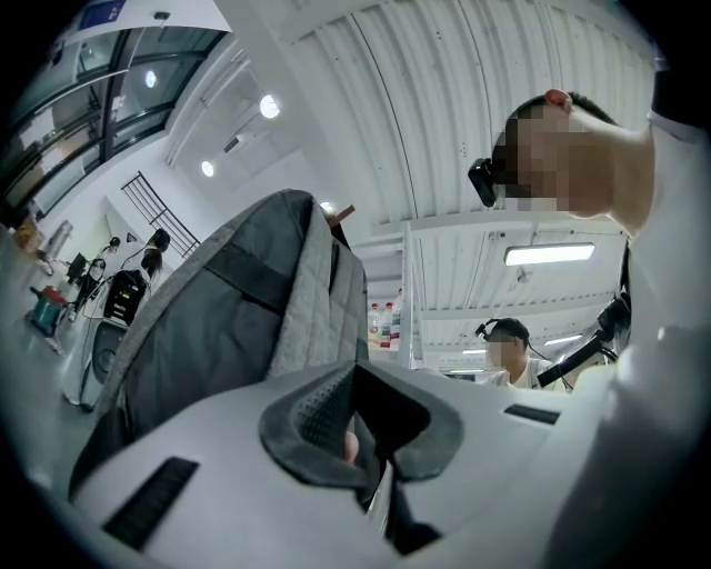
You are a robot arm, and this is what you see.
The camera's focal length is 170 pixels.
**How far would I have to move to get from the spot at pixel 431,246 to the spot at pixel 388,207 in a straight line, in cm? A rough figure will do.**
68

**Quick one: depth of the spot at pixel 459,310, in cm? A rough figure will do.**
267

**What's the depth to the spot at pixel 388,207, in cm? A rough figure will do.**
153

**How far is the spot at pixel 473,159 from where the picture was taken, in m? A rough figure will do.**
1.00

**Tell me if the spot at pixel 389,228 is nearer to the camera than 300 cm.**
Yes

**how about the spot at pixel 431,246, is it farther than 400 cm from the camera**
No

